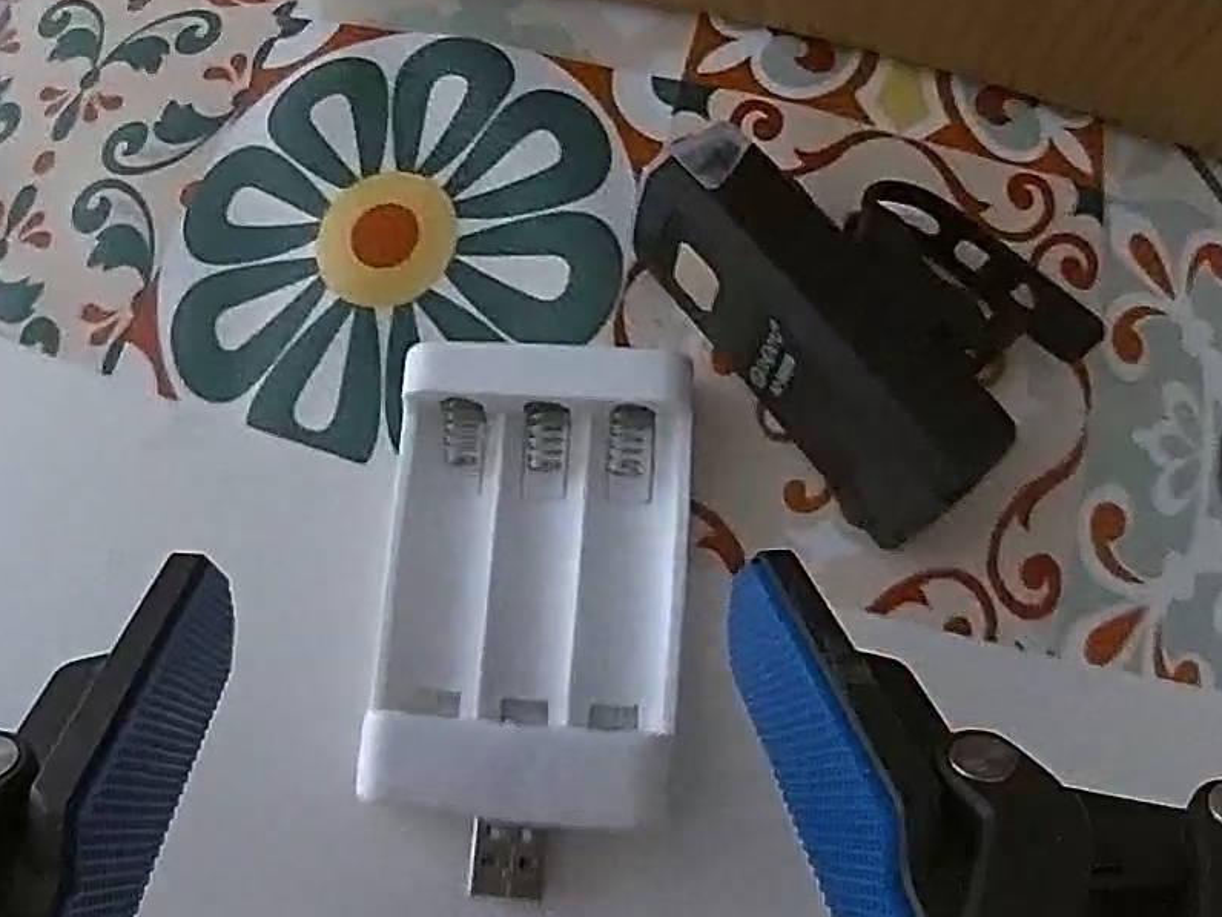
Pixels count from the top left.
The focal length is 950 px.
<question>What gripper opening do I need for the white charger cube near (x=542, y=493) (centimetres)? Just the number.</question>
<answer>4.7</answer>
